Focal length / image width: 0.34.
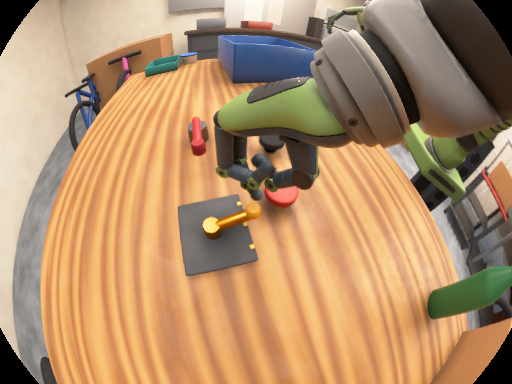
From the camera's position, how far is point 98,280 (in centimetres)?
16.6

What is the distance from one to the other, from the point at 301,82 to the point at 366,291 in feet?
0.923

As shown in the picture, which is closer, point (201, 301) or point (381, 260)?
point (201, 301)

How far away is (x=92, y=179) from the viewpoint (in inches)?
10.57

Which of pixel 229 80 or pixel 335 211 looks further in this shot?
pixel 229 80

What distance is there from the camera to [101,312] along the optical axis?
0.455ft

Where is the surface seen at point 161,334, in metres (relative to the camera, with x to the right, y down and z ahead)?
(-0.121, 0.182, 0.147)

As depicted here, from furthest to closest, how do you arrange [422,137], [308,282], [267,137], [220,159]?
[422,137] > [267,137] > [308,282] > [220,159]

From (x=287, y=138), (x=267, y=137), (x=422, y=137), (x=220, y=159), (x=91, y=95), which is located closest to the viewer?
(x=287, y=138)

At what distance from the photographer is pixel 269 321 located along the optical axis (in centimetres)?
17.6

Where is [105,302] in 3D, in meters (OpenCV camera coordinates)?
(-0.221, 0.162, 0.150)

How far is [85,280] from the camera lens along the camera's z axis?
0.518 feet

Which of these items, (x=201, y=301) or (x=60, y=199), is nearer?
(x=201, y=301)

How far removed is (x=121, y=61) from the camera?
0.992 meters

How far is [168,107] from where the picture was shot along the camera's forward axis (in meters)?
0.439

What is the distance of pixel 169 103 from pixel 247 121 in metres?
0.499

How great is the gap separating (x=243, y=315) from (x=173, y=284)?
0.324ft

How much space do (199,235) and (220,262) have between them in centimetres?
4.8

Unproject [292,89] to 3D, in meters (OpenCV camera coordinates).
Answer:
(0.019, -0.054, 0.079)

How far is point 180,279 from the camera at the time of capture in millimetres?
196

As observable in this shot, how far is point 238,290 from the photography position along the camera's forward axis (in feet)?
0.646

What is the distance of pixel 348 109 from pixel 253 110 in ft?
0.192

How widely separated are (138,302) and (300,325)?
217 mm
